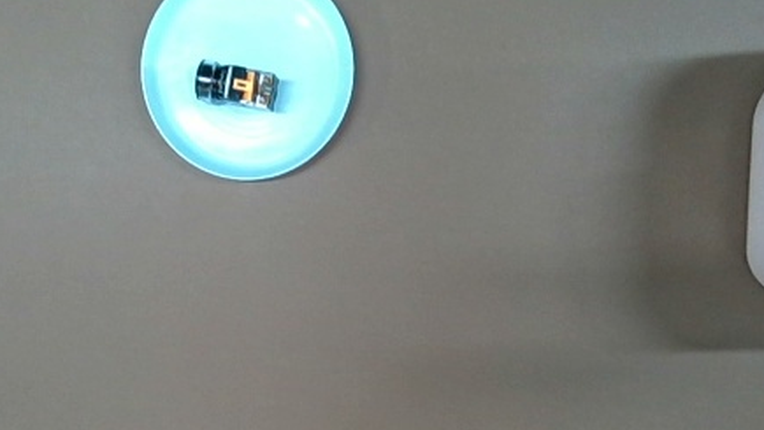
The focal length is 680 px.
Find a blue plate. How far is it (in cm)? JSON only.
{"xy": [253, 13], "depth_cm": 58.8}
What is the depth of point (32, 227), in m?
0.64
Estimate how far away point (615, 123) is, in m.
0.59
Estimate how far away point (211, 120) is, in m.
0.60
